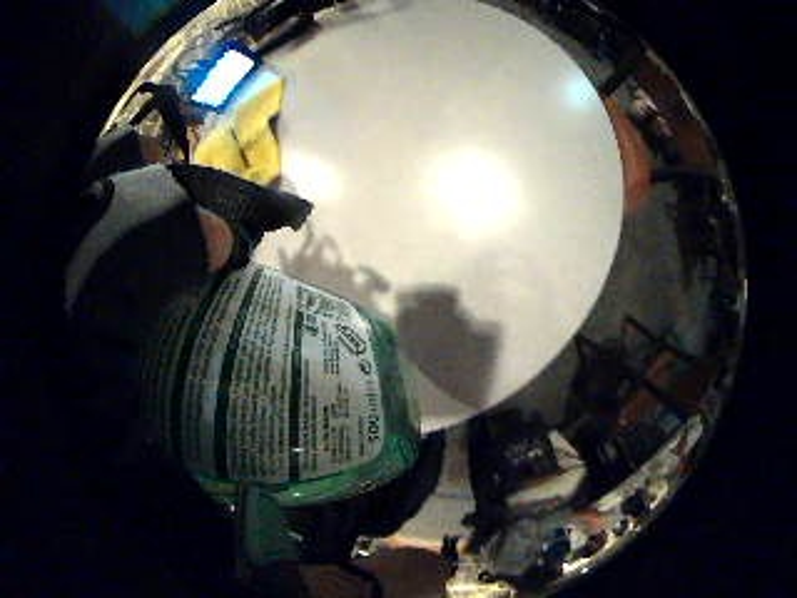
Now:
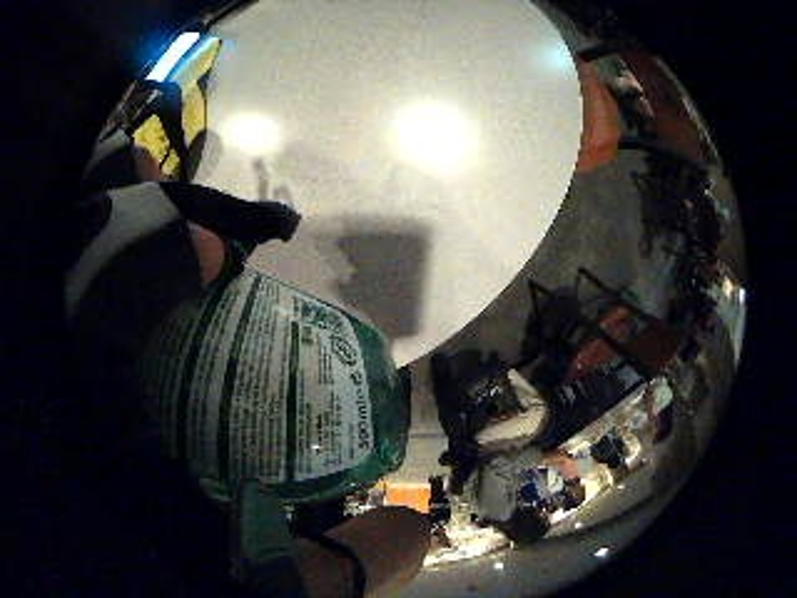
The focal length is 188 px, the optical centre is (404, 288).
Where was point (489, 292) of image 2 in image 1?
[545, 353]
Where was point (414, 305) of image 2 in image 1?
[469, 365]
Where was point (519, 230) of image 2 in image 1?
[574, 288]
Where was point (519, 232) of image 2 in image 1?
[574, 290]
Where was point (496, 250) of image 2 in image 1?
[553, 309]
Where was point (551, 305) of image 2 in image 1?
[598, 359]
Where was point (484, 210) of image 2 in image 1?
[542, 270]
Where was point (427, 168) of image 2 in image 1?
[488, 230]
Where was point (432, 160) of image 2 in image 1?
[492, 222]
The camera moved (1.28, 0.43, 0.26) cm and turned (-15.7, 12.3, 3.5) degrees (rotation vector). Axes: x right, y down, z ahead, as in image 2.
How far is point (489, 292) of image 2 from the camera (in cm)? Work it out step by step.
In image 1: (545, 353)
Lens distortion: too large to triangulate
Estimated depth ≈ 14.6 cm
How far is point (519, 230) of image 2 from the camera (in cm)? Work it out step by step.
In image 1: (574, 288)
Lens distortion: too large to triangulate
Estimated depth ≈ 12.3 cm
